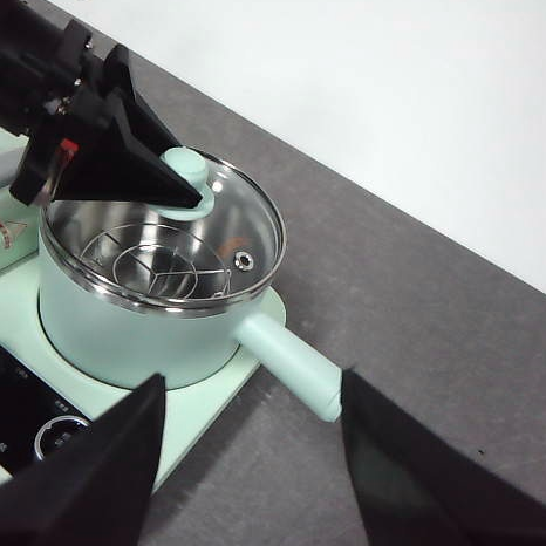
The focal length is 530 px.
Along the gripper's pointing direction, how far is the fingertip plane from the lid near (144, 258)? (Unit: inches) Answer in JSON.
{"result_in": 10.1}

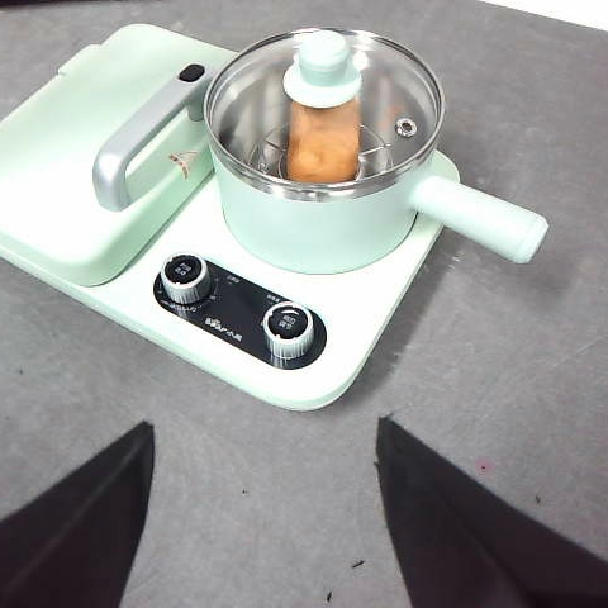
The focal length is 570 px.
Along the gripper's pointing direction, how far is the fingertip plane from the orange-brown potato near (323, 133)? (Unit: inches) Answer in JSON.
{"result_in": 11.1}

